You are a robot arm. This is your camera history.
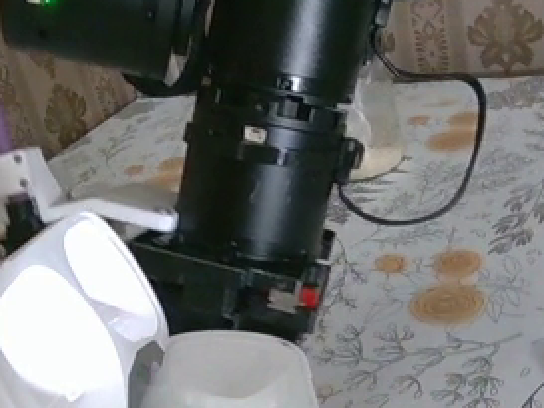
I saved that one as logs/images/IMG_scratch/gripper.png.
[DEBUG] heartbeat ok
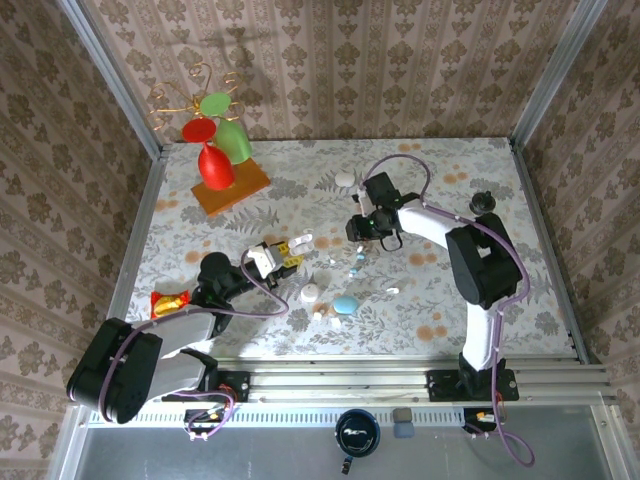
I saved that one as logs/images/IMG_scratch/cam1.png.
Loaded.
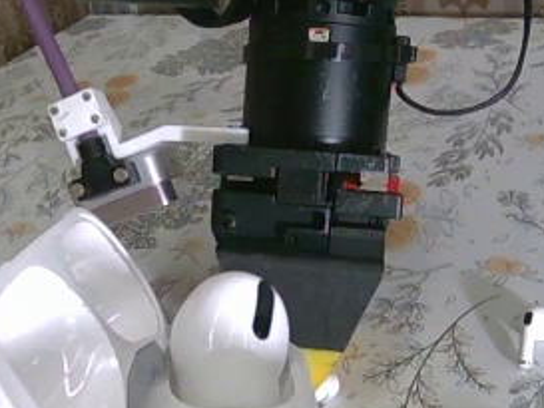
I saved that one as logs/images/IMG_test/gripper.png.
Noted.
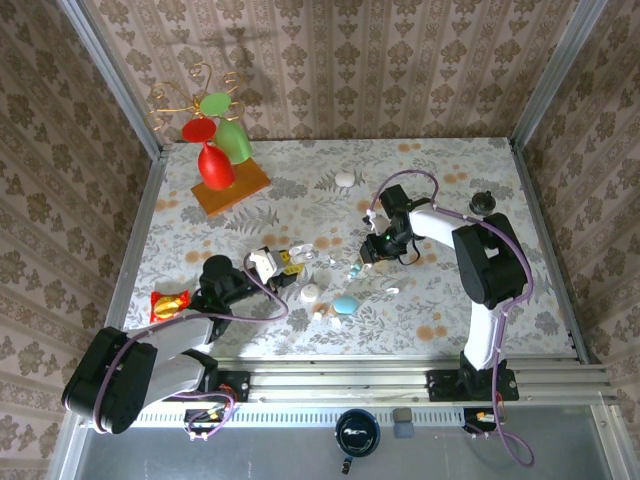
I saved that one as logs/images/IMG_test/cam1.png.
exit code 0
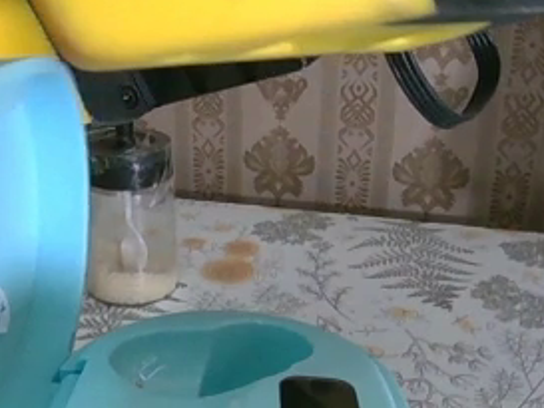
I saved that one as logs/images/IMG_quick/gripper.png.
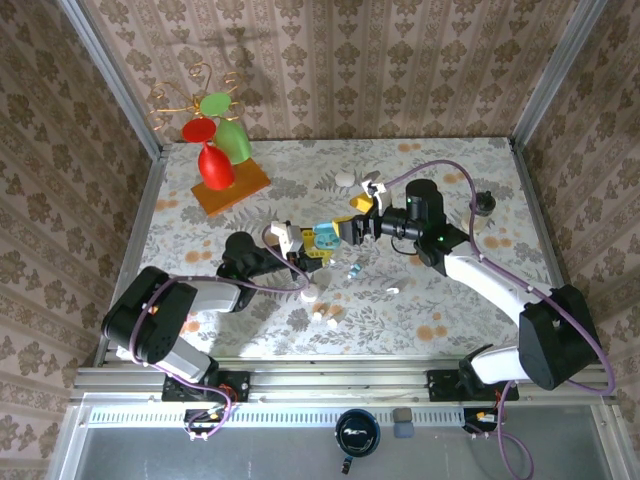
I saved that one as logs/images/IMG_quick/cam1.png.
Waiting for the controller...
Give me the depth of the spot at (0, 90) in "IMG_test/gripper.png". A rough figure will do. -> That's 694 mm.
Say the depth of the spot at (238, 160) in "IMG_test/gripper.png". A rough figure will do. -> Around 264 mm.
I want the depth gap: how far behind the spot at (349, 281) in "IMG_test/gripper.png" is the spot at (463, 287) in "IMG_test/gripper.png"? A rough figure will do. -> Estimated 103 mm.
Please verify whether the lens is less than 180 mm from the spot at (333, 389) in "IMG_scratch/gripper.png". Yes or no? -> No
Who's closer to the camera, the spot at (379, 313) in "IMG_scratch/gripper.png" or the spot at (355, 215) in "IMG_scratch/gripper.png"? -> I'd say the spot at (379, 313) in "IMG_scratch/gripper.png".
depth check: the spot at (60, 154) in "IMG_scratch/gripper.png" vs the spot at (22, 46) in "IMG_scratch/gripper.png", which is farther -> The spot at (60, 154) in "IMG_scratch/gripper.png" is further.
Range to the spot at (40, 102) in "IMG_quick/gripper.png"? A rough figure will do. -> Roughly 86 mm.
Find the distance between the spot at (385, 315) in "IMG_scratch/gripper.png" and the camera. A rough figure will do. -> Maybe 427 mm.
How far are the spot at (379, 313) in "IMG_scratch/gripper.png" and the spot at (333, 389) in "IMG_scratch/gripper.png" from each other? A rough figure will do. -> I'd say 64 mm.
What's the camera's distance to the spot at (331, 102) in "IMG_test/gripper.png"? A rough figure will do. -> That's 279 mm.
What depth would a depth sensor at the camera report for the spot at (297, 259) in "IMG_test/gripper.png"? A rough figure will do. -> The depth is 274 mm.
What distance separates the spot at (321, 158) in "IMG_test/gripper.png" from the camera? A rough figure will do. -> The camera is 262 mm from the spot at (321, 158) in "IMG_test/gripper.png".
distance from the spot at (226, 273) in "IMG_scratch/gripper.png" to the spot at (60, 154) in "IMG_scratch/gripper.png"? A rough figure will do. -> Close to 603 mm.
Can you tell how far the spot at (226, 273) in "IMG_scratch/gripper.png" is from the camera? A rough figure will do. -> The spot at (226, 273) in "IMG_scratch/gripper.png" sits about 251 mm away.
